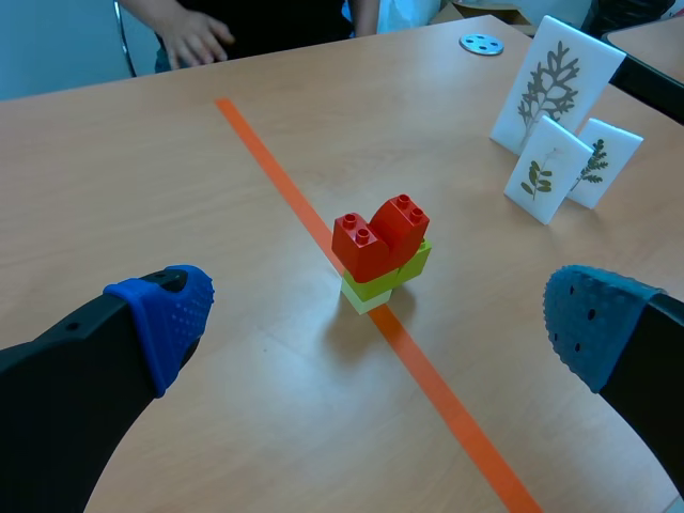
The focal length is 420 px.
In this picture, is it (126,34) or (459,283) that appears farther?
(126,34)

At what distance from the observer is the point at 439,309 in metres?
0.376

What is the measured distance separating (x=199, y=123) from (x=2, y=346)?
314 millimetres

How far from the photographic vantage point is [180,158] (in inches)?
18.37

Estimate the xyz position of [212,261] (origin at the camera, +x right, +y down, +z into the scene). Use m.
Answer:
(-0.122, -0.004, 0.385)

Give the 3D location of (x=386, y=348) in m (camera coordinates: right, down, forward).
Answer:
(0.033, 0.069, 0.347)

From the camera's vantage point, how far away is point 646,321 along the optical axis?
0.264 ft

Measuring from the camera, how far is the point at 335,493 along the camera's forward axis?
27.8 centimetres

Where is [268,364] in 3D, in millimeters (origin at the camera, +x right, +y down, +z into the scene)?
(-60, 78, 329)

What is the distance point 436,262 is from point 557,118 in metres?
0.238

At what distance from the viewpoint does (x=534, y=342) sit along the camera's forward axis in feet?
1.195

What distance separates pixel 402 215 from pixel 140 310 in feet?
0.773

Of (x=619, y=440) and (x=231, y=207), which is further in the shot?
(x=231, y=207)

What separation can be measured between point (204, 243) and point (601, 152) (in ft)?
1.368

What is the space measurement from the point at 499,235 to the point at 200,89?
1.391ft

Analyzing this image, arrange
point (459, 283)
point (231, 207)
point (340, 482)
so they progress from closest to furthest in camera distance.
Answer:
point (340, 482) → point (459, 283) → point (231, 207)

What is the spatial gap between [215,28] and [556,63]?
546mm

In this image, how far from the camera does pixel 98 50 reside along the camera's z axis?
0.925m

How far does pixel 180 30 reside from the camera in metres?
0.689

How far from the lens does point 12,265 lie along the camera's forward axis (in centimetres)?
36.2

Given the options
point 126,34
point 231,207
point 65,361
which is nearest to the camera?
point 65,361

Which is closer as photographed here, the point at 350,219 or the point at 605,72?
the point at 350,219

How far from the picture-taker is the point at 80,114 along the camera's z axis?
49.8 centimetres
